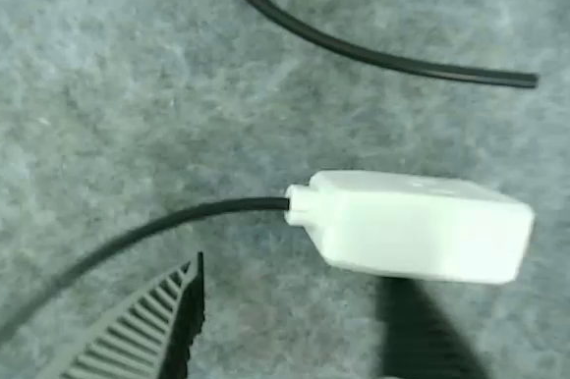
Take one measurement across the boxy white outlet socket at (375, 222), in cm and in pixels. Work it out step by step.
True size ≈ 5.6 cm
Endpoints: (285, 214), (528, 237)
Size in the image = √((528 - 285)² + (237 - 214)²) = 244 px
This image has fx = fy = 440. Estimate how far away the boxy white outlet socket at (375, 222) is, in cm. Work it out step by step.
Distance = focal length · true size / size in the image = 440 · 5.6 / 244 = 10.1 cm
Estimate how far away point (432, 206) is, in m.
0.101
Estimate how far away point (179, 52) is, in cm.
11.2
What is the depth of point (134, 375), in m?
0.081
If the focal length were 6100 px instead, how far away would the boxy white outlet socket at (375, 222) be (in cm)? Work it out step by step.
Distance = focal length · true size / size in the image = 6100 · 5.6 / 244 = 140.0 cm
